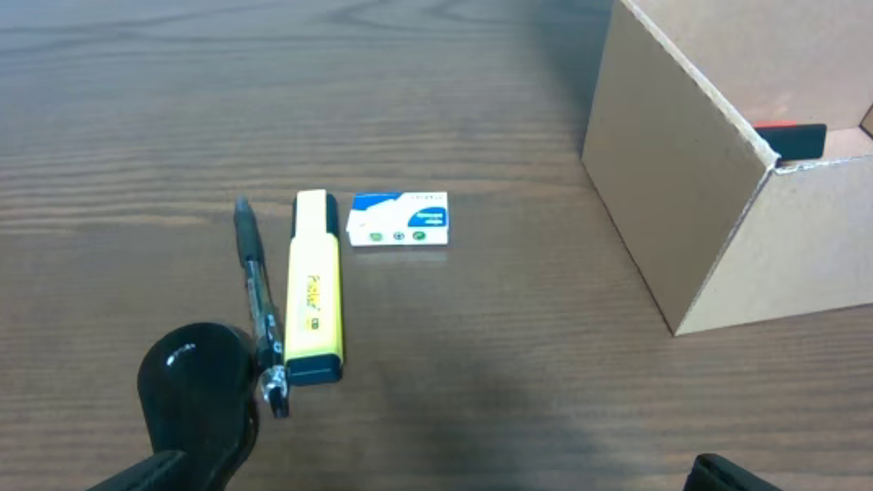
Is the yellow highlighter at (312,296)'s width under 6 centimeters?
Yes
